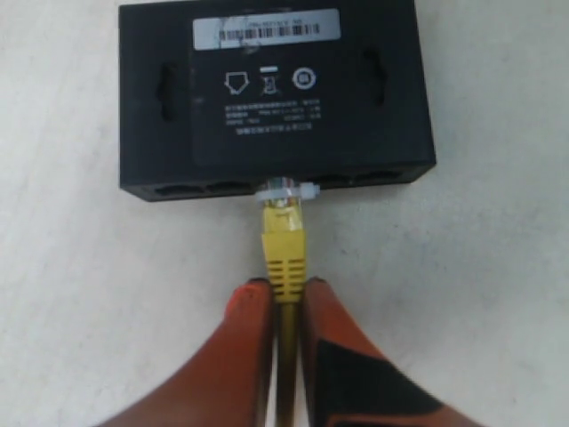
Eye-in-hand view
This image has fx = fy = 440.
<question>Has the spot at pixel <42, 229> got more than 0.3m of space between it and the camera?</question>
<answer>no</answer>
<question>Give the depth of the spot at pixel <491, 164> relative to the camera. [meters]</question>
<answer>approximately 0.135m</answer>
<question>Depth reading at the spot at pixel <224, 16>, in meters?</question>
<answer>approximately 0.118m</answer>
